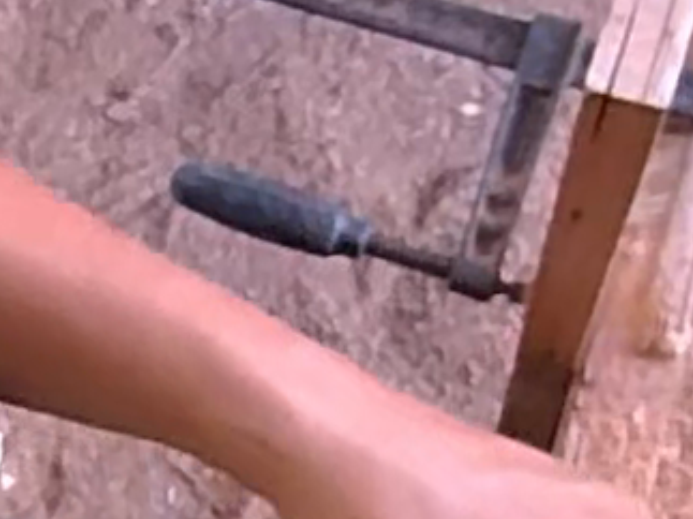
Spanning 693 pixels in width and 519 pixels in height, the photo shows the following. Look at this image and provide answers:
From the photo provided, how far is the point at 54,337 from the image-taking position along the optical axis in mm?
357

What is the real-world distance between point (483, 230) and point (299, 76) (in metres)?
0.90

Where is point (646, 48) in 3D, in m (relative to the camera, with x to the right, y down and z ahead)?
(0.117, -0.082, 0.548)

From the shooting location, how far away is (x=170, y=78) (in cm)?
164.5

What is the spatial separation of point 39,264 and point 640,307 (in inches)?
17.94

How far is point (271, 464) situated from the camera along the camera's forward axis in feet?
1.13

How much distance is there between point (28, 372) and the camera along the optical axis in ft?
1.22

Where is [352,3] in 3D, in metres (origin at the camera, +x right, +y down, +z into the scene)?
(0.004, -0.148, 0.822)

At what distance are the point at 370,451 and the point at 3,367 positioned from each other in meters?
0.10

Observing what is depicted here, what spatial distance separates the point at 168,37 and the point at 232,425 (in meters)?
1.38

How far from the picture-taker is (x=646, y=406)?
72.6 cm

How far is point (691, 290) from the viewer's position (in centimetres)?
74.3

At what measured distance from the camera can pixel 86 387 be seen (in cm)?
36.5

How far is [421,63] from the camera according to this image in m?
1.67

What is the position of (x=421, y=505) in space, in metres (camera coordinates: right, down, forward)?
(0.019, 0.061, 0.344)

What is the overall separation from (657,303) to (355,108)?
92.9 centimetres

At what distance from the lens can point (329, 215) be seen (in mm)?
793
